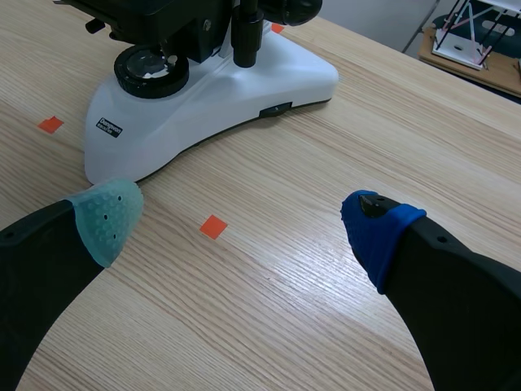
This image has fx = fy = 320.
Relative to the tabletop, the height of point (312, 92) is 3.0 centimetres.
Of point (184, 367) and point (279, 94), point (184, 367) is lower.
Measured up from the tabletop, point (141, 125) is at 6.3 centimetres.
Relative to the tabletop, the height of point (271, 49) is 5.9 centimetres.
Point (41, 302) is 19.4 centimetres above the tabletop.
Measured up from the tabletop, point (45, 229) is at 20.4 centimetres.
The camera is 28.8 centimetres above the tabletop.
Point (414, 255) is 20.8 centimetres above the tabletop.
